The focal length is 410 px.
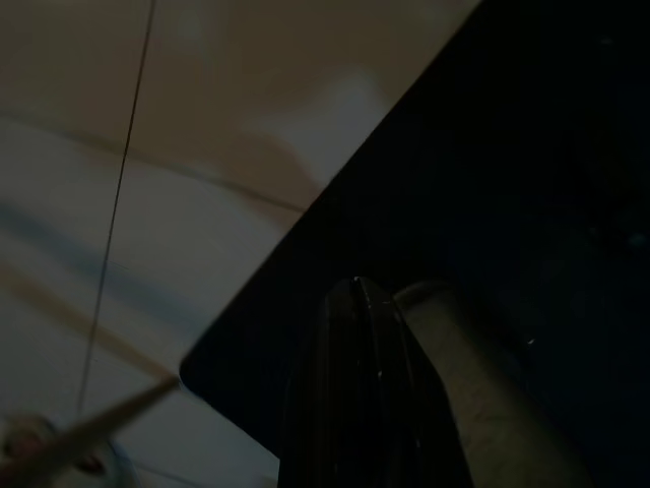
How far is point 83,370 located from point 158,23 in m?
0.657

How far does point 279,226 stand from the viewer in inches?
26.16

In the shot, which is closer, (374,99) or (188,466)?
(374,99)

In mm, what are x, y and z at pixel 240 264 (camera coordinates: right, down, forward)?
(-146, 33, 685)

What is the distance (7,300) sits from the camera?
31.47 inches

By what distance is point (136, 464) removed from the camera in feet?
2.692

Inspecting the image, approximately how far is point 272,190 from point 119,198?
0.987 ft

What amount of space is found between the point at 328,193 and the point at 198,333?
344 mm

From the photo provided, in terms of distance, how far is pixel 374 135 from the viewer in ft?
2.038

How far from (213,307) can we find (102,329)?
243mm

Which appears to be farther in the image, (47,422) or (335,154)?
(47,422)

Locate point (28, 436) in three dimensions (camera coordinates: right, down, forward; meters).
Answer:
(-0.609, 0.390, 0.816)

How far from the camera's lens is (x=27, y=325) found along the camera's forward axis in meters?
0.797

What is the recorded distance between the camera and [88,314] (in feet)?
2.513

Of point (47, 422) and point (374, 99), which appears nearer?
point (374, 99)

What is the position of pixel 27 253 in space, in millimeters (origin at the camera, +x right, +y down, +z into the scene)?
(-592, 16, 791)

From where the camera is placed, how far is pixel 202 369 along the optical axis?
738mm

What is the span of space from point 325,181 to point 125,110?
0.381 m

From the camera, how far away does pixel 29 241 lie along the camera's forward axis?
0.789m

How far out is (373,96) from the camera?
2.007 feet

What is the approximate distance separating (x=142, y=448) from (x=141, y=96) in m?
0.681
